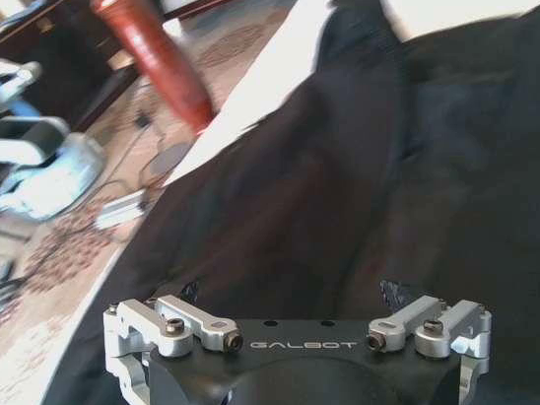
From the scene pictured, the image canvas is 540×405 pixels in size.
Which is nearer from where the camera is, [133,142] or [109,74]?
[133,142]

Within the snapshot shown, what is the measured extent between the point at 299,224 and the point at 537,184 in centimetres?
17.6

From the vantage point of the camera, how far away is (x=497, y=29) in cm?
39.8

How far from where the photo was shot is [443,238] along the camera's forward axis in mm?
281

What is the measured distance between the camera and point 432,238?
285 millimetres

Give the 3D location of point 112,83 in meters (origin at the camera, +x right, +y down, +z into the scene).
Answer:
(-1.361, -1.035, 3.318)

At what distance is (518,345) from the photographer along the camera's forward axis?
0.704 ft

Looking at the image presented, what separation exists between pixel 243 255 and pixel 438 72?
0.848ft

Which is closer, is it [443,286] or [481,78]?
[443,286]

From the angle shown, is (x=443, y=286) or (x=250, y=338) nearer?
(x=250, y=338)

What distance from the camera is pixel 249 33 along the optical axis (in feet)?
9.48

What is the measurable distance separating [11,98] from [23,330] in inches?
54.23

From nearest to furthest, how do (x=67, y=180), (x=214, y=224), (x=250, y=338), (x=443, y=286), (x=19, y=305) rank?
(x=250, y=338)
(x=443, y=286)
(x=214, y=224)
(x=19, y=305)
(x=67, y=180)

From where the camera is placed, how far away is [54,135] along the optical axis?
6.584 ft

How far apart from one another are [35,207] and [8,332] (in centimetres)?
73.0

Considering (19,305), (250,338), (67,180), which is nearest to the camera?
(250,338)

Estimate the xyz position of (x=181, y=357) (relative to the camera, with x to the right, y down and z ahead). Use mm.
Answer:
(-28, 50, 125)

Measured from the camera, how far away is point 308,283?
0.29 metres

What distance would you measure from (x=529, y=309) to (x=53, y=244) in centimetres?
214.0

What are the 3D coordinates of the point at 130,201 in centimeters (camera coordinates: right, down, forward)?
(-65.2, -0.5, 180.6)

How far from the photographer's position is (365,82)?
1.250 feet

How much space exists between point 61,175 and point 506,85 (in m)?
2.22

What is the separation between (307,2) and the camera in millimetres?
793
